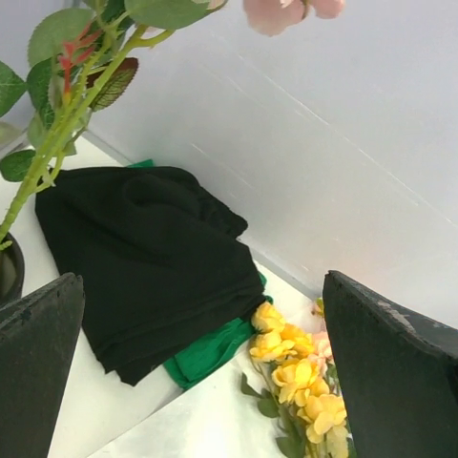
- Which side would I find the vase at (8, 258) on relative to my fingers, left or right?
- Left
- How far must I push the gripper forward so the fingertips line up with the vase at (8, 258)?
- 7.9 centimetres
